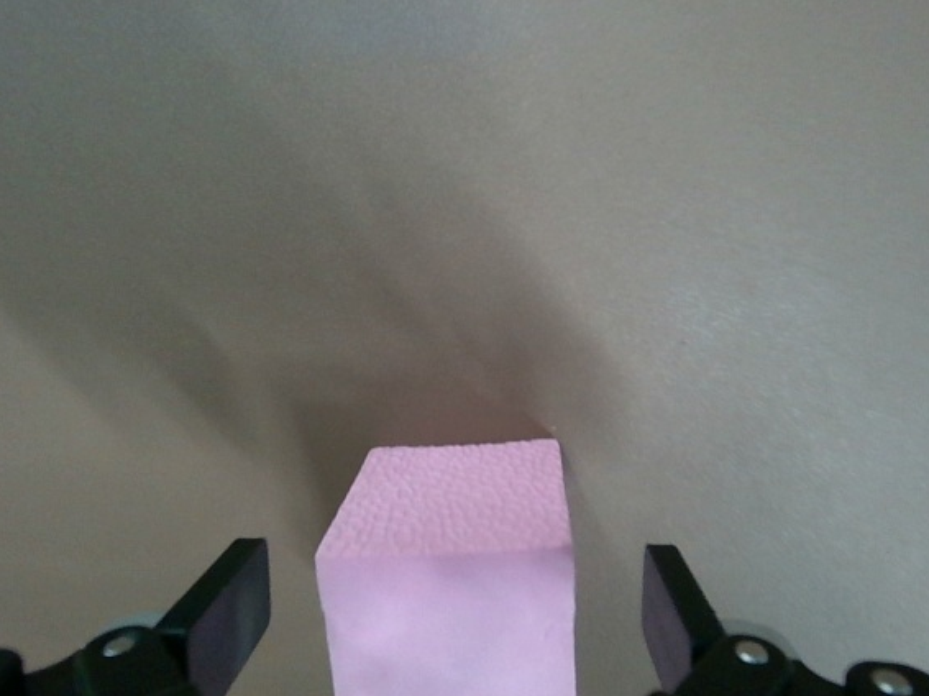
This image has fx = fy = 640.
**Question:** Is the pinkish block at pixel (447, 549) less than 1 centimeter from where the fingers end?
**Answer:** No

